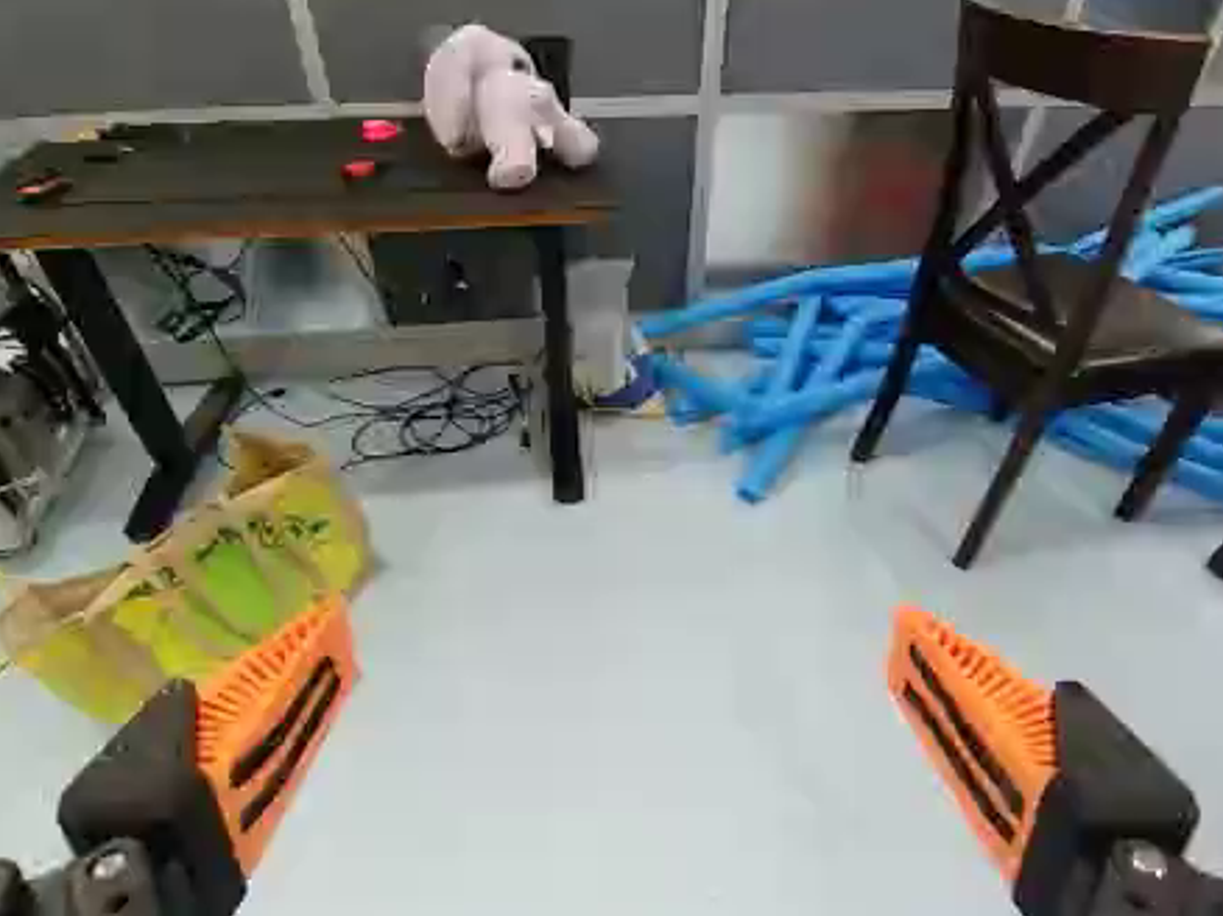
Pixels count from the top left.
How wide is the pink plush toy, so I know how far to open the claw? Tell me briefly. Somewhere near 0.263 m.
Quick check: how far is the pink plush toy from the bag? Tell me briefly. Straight line: 0.920 m.
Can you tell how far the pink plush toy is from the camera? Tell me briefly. Somewhere near 1.052 m.
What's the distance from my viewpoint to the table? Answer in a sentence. Its depth is about 1.027 m.
